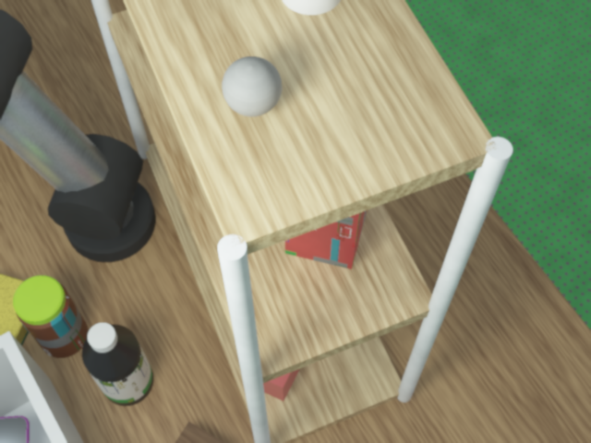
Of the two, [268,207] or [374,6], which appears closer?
[268,207]

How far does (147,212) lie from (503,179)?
1115 millimetres

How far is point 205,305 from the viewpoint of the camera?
1.112m

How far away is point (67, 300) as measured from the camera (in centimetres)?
99.6

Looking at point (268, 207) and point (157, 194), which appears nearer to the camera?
point (268, 207)

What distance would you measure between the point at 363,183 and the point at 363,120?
0.162 feet

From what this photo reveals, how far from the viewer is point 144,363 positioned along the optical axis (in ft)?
3.276

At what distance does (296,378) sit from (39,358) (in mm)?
334

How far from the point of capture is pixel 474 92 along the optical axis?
2124 mm

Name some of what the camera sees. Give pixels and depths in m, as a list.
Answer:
- bottle [117,364]: 0.941 m

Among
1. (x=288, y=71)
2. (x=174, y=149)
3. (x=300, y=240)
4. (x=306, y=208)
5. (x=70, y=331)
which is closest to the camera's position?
(x=306, y=208)

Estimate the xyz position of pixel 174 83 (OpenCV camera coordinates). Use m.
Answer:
(-0.084, -0.096, 0.581)

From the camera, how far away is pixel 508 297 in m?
1.116

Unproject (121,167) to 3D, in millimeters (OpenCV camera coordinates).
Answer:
(-221, -68, 1060)

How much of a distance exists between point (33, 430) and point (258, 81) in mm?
675

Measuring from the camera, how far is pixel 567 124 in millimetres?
2077

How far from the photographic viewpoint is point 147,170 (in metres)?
1.212

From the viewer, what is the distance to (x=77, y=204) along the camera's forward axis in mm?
1019
